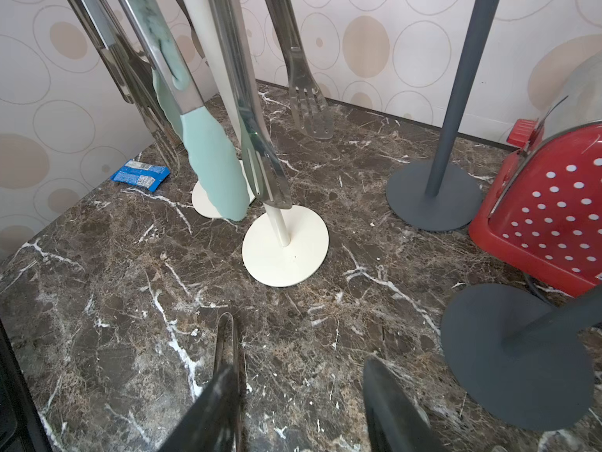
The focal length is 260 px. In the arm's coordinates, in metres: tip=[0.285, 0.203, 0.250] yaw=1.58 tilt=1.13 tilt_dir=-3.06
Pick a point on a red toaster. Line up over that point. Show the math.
Red toaster: at (578, 212)
Going straight down, the gripper lands at: (337, 421)
Offset right in the picture ~ 0.240 m
Offset up in the picture ~ 0.141 m
Picture right, in the arm's axes = (cos(yaw), sin(yaw)) = (cos(1.58), sin(1.58)) = (-0.009, 1.000)
Picture up, in the arm's axes = (-sin(yaw), cos(yaw)) = (-1.000, -0.009)
Move = offset right * picture right + offset up * picture up = 0.240 * (-0.009, 1.000) + 0.141 * (-1.000, -0.009) = (-0.143, 0.239) m
New position = tip + move = (0.285, 0.203) + (-0.143, 0.239) = (0.142, 0.442) m
Distance to move = sqrt((-0.143)**2 + 0.239**2) = 0.279 m
Already lined up (within 0.02 m)? 0.279 >= 0.02, so no
